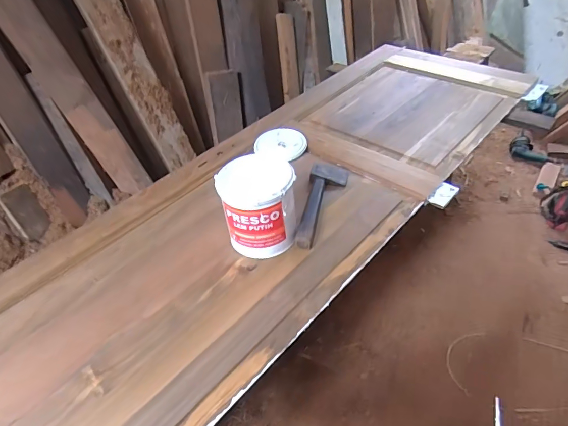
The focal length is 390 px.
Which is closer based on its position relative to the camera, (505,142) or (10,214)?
(10,214)

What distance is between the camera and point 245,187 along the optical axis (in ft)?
2.851

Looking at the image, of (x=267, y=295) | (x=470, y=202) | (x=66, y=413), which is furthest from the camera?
(x=470, y=202)

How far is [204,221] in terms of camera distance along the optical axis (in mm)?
1071

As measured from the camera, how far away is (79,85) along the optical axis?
1.269m

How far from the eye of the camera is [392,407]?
1336mm

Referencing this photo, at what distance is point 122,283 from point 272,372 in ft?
2.348

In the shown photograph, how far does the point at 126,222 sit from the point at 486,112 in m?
1.204

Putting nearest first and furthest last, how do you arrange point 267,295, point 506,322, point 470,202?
1. point 267,295
2. point 506,322
3. point 470,202

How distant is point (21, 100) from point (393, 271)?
1.507 metres

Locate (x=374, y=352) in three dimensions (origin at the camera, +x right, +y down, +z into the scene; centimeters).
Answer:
(33.7, 51.7, 145.4)

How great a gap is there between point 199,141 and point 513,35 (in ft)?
5.741

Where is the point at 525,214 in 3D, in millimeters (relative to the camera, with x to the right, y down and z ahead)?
(1109, 8, 1794)

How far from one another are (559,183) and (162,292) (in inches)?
74.30

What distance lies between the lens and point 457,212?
1900mm

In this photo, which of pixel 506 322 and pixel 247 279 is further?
pixel 506 322

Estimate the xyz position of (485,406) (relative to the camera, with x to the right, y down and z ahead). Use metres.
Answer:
(0.647, 0.623, 1.256)

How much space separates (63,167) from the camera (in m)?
1.361

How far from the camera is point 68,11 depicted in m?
1.287

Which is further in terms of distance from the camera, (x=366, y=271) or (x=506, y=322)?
(x=366, y=271)

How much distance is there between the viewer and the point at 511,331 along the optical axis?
1411 mm

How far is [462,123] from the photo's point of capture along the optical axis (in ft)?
4.228

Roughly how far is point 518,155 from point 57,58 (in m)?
2.095
